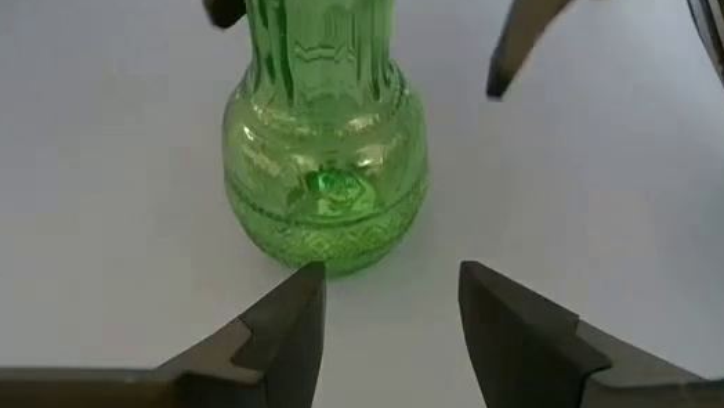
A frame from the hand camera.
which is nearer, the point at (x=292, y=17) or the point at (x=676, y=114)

the point at (x=292, y=17)

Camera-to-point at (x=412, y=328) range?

0.181 m

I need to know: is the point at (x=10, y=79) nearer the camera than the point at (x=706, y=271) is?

no

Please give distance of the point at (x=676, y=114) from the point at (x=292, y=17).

0.245 m

